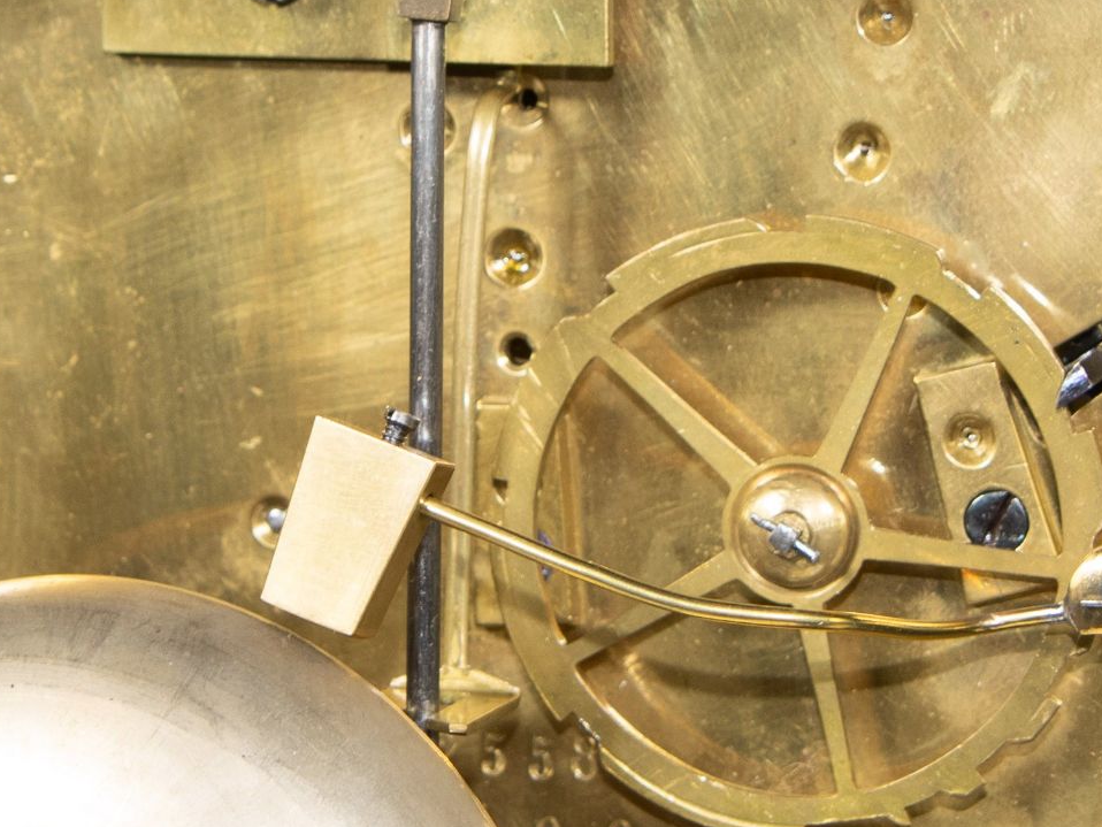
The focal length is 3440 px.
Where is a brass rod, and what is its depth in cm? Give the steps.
Location: (732, 605)
Edge pixels: (422, 507), (1063, 627)
Apparent span = √((1063 − 422)² + (627 − 507)²) = 652 px
True span ≈ 6.1 cm
Distance from the camera = focal length × true span / apparent span = 3440 × 6.1 / 652 = 32.2 cm
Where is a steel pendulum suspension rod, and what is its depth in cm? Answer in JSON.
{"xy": [431, 390], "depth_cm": 32.1}
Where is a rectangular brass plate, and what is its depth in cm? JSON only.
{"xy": [722, 97], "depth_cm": 34.2}
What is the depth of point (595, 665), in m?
0.35
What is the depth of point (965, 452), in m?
0.33
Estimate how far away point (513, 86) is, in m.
0.34
